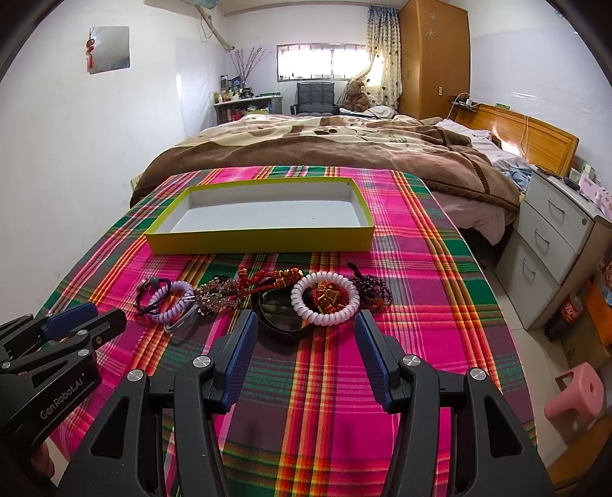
Q: i need the depth for the surface at 345,294
A: I'd say 19.3 centimetres.
Q: How far from the camera would you say the surface at 146,155 is?
A: It's roughly 140.7 centimetres from the lens.
Q: Which of these two is further from the camera: the surface at 244,161, the surface at 444,113?
A: The surface at 444,113 is more distant.
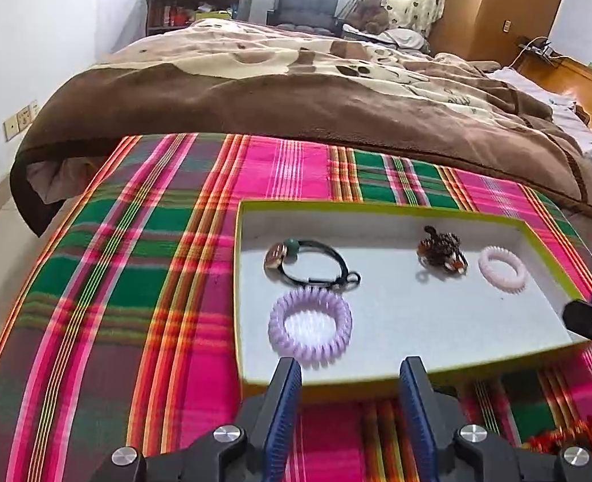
Q: i need the depth for the surface at 462,372
A: I'd say 17.2 centimetres.
Q: How far from the camera would you say the surface at 316,334 is?
A: It's roughly 21.3 centimetres from the lens.
Q: Which of these two is further from the camera: the surface at 523,214, the surface at 480,97?
A: The surface at 480,97 is more distant.
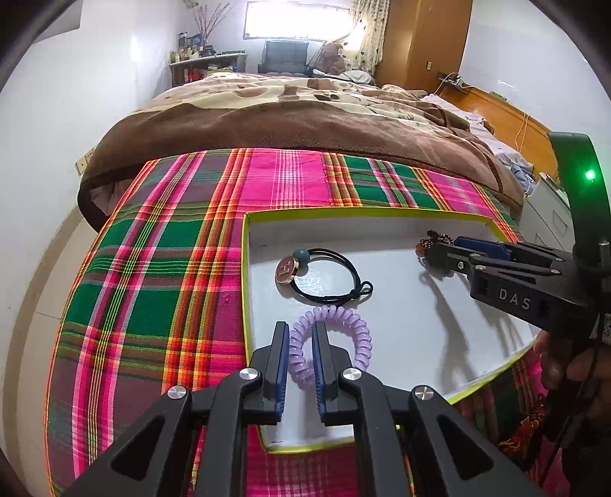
Q: i need the depth for the surface at 242,142
A: I'd say 50.9 centimetres.
Q: How far from the camera would you say the surface at 211,138 is?
A: It's roughly 48.8 centimetres from the lens.
Q: Which of these two is further from the camera: the surface at 437,321, the surface at 337,352?
A: The surface at 437,321 is more distant.
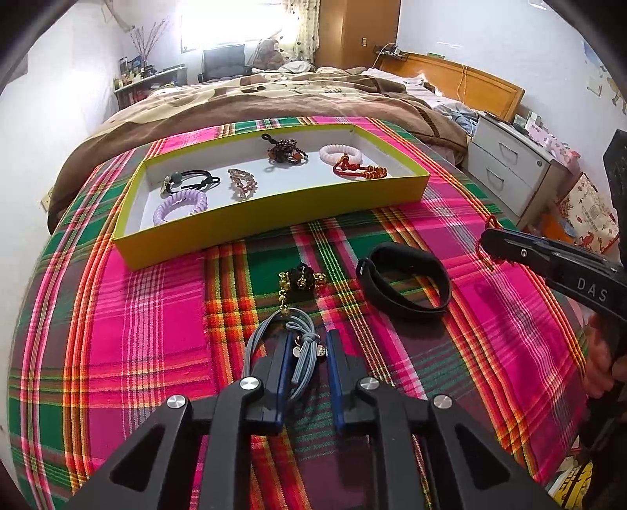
Q: i need the depth for the surface at 512,285
A: I'd say 16.3 centimetres.
Q: How far from the camera would you say the surface at 452,136 is?
A: It's roughly 77.3 centimetres from the lens.
Q: Which of these two is further from the camera: the surface at 515,244, the surface at 149,109?
A: The surface at 149,109 is more distant.
